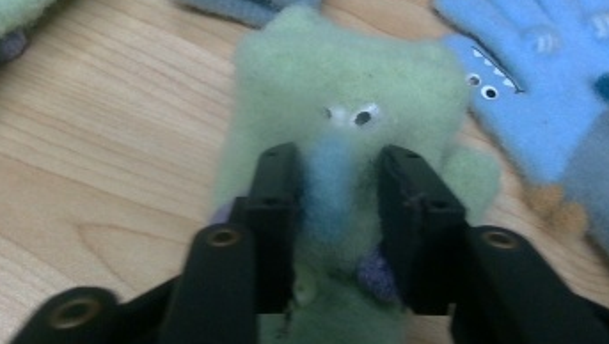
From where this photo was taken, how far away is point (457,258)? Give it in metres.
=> 0.070 m
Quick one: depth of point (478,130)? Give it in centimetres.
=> 13.3 cm
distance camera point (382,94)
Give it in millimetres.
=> 91 mm
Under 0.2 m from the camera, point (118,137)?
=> yes
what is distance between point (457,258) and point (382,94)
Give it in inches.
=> 1.6 in
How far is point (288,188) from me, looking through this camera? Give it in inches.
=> 2.9 in
